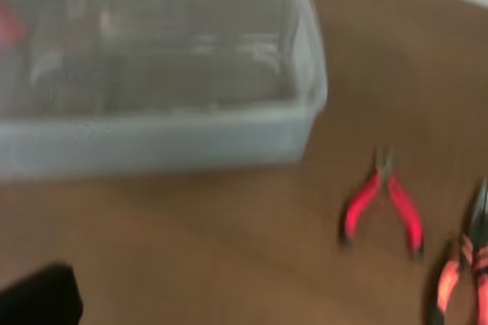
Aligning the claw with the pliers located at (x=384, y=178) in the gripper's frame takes 3.5 inches right and 6.3 inches down.
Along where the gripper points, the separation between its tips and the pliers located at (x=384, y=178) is 12.0 inches.
